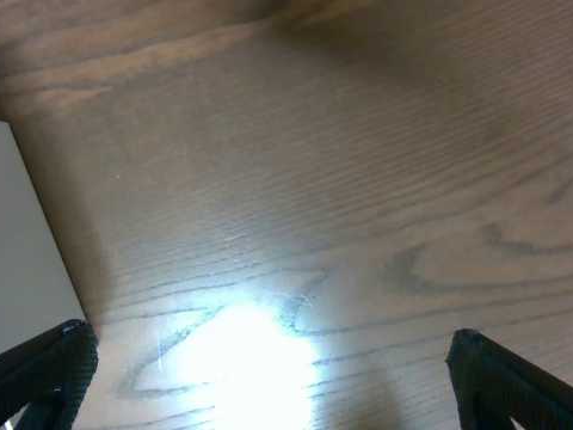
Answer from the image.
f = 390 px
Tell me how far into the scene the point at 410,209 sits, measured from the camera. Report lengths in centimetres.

Maybe 29.6 centimetres.

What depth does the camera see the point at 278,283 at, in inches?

It's 11.8 inches away.

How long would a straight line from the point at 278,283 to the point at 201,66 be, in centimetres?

Somewhere around 17.2 centimetres.

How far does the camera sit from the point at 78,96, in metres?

Looks like 0.276 metres.

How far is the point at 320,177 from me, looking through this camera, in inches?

About 11.5 inches from the camera.

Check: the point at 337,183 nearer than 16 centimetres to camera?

No.

